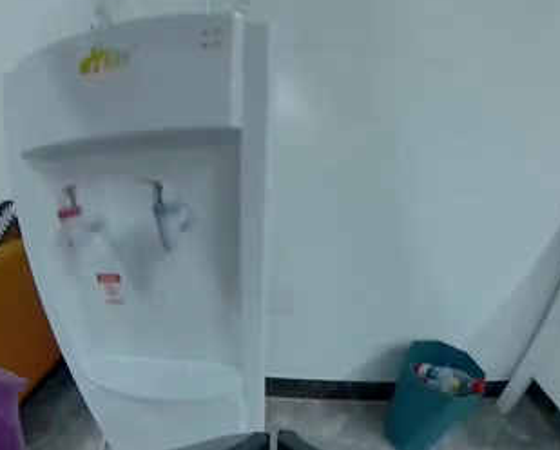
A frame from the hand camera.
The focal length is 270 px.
Query: In terms of distance from the camera, does the spot at (410, 124) exceed the spot at (488, 336)? True or false?
Result: False.
Query: Tell which is farther away: the spot at (251, 421) or the spot at (513, 298).
Result: The spot at (513, 298) lies farther out.
Query: Of the spot at (258, 215) and the spot at (336, 410), is the latter farther from the camera? True or false?
Result: True.
